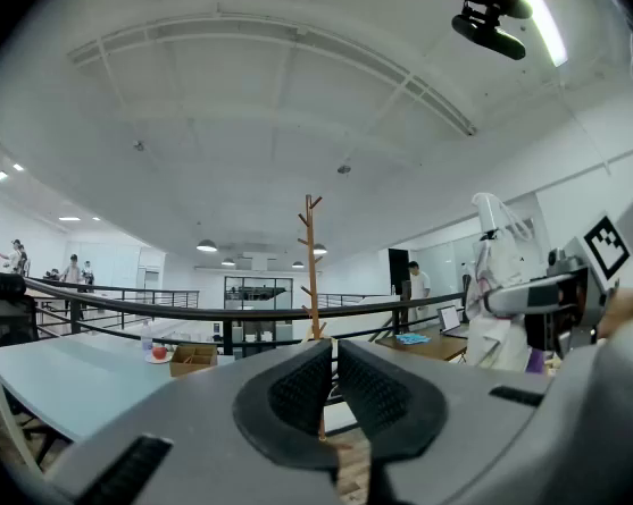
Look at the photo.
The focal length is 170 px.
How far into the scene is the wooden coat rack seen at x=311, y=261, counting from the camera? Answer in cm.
Depth: 94.3 cm.

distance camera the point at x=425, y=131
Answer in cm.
Roughly 226.3 cm from the viewpoint.

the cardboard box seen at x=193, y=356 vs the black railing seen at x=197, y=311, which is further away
That would be the black railing.

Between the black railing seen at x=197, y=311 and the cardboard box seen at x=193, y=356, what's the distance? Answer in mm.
~425 mm

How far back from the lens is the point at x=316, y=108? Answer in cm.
The camera is 211.2 cm from the point at x=316, y=108.

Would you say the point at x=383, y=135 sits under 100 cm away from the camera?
No

